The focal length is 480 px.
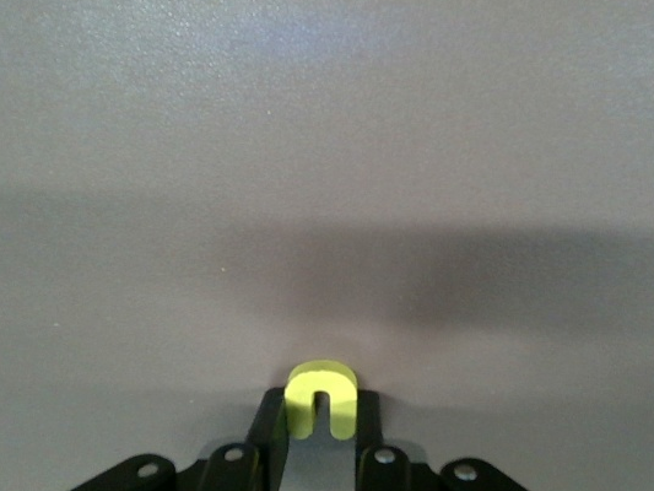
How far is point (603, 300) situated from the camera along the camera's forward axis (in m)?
0.141

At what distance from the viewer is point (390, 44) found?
0.437 feet

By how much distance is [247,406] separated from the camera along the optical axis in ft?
0.524

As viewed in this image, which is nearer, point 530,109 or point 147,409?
point 530,109

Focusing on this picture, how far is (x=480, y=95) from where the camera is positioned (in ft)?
0.438

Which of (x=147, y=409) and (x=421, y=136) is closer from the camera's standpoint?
(x=421, y=136)

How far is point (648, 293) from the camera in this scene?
0.458 feet

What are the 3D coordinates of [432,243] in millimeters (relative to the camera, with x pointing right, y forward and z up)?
(32, 143, 1)

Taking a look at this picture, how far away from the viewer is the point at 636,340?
0.143m

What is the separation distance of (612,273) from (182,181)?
134mm

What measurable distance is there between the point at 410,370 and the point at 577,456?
0.210 ft

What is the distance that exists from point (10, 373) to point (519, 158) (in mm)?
179

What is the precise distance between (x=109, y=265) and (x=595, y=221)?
0.495 ft

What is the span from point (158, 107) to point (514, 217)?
111 mm

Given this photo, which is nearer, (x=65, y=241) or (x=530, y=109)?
(x=530, y=109)

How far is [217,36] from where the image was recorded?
0.451ft

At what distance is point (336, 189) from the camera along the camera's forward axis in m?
0.143

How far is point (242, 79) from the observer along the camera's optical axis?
139 millimetres

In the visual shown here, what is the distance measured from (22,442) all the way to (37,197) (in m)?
0.087

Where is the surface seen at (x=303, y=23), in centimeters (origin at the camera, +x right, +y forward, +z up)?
(-0.6, 13.4, 6.2)

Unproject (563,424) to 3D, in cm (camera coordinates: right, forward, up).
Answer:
(7.8, 15.0, -5.9)
